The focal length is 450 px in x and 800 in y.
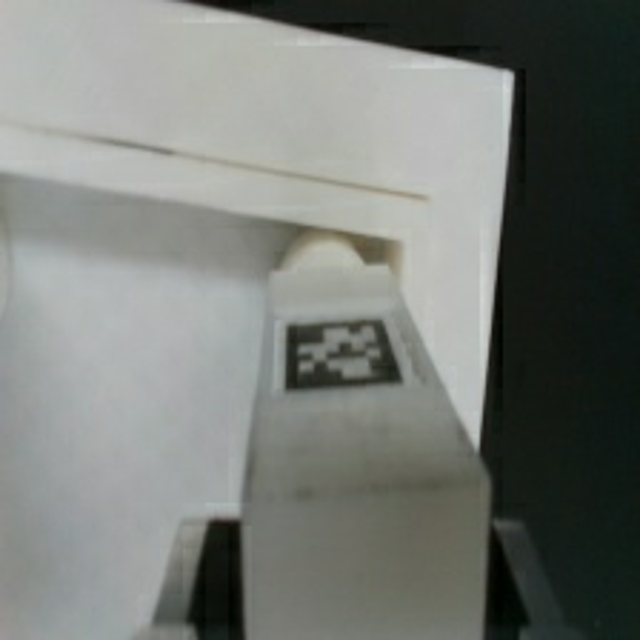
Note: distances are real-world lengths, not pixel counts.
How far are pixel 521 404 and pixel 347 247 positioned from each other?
0.08 metres

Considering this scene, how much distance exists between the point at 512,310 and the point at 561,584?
0.221ft

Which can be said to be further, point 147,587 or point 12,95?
point 147,587

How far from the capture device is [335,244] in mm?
126

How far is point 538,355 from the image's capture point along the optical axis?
0.16 m

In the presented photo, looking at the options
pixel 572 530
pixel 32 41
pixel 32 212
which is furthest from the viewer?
pixel 572 530

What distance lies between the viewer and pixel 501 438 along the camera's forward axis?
0.547 ft

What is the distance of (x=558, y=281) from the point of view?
16.1 cm

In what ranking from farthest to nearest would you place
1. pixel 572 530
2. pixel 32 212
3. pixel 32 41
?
pixel 572 530
pixel 32 212
pixel 32 41

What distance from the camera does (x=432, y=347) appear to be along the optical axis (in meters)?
0.13

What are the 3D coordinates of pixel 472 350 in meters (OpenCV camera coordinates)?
(0.043, 0.006, 0.131)

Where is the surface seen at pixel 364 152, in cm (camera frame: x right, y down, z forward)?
(1.1, -2.5, 12.1)

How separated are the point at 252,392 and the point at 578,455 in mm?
122

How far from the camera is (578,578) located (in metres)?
0.18

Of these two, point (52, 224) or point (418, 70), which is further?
point (52, 224)

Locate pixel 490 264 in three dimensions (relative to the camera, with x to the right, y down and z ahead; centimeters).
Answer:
(4.7, -0.8, 12.8)

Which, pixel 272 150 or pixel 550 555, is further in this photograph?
pixel 550 555

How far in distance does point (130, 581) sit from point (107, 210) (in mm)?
74

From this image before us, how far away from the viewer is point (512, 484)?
170 millimetres

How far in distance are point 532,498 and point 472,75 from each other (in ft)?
0.32

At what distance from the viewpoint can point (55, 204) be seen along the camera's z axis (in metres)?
0.14

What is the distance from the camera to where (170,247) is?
0.15 meters

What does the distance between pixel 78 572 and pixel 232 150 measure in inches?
4.19
